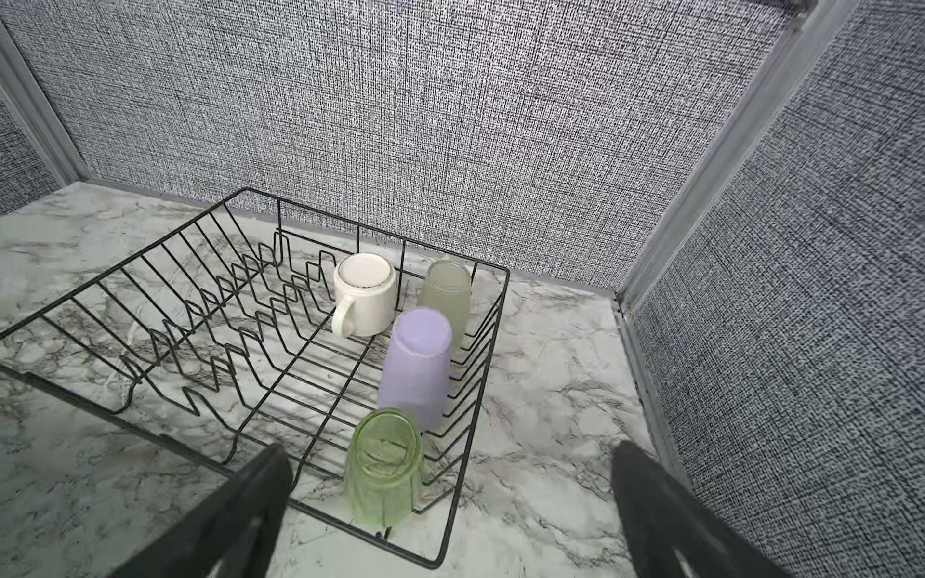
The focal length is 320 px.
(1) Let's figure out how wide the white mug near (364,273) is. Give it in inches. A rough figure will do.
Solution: 3 in
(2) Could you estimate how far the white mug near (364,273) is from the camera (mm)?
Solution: 437 mm
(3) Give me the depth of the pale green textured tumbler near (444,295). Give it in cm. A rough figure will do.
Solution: 40 cm
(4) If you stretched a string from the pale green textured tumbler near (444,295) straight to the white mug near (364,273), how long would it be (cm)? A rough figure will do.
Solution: 12 cm
